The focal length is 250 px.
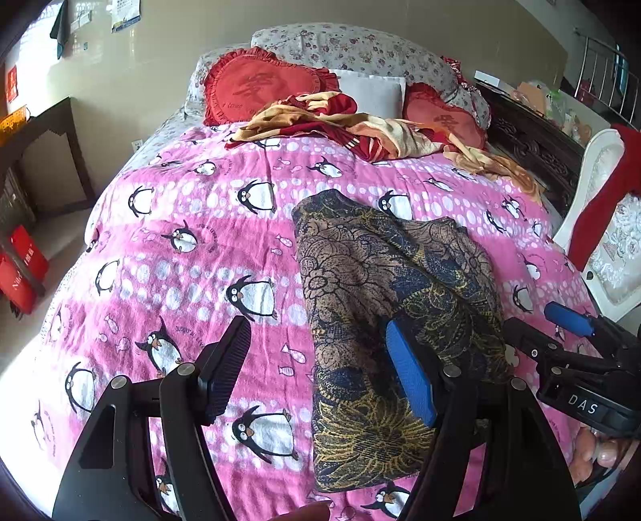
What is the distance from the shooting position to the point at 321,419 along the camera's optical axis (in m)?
0.15

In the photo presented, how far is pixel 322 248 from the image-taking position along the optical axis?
25.4 cm

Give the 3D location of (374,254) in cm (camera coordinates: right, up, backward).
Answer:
(5.5, 0.6, -25.0)

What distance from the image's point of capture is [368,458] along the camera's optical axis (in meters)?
0.13

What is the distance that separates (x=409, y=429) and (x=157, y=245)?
1.064 feet

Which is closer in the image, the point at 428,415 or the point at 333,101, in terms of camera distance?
the point at 428,415

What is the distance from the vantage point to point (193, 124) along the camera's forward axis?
64.6cm

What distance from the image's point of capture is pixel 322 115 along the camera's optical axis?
1.398 feet

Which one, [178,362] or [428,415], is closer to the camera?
[428,415]

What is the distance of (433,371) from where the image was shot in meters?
0.08

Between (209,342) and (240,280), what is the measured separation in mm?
77

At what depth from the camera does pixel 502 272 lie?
31.3cm

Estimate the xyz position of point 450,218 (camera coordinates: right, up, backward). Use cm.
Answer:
(18.0, 5.8, -30.7)

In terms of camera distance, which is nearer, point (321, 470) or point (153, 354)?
point (321, 470)

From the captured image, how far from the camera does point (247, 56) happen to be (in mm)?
630

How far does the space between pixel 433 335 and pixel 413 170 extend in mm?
322

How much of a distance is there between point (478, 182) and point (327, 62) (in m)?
0.71

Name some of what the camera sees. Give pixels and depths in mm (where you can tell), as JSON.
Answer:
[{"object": "white chair", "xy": [621, 244]}, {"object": "white pillow", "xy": [373, 93], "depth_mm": 716}, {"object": "pink penguin quilt", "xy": [192, 256], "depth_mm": 255}]
